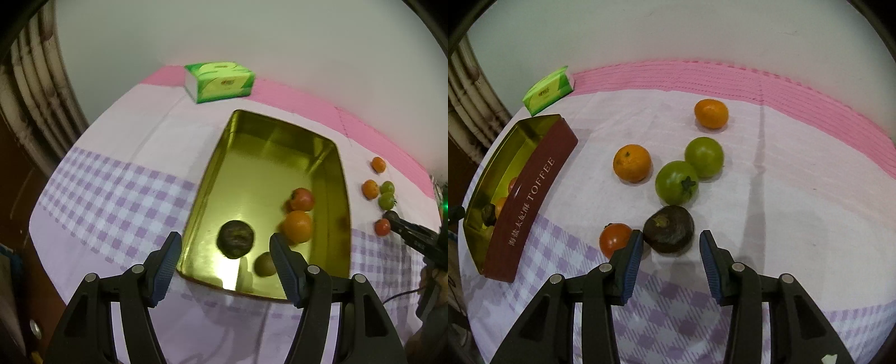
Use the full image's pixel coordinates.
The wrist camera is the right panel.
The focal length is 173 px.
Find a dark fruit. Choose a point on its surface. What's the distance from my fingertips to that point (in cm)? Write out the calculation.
Where the fingertips would meet: at (672, 237), depth: about 12.9 cm
Dark fruit: at (669, 228), depth: about 10.7 cm
Forward = object depth - fingertip depth = 10.7 - 12.9 = -2.2 cm
Right of the fingertips: about -0.2 cm
Down from the fingertips: about -1.2 cm
Distance = sqrt(forward^2 + right^2 + down^2) = sqrt((-2.2)^2 + (-0.2)^2 + (-1.2)^2) = 2.5 cm
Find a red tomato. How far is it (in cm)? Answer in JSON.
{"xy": [613, 239], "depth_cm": 11.7}
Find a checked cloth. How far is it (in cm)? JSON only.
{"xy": [672, 322], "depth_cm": 10.4}
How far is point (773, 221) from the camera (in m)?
0.131
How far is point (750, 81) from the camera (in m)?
0.243
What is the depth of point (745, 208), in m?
0.141
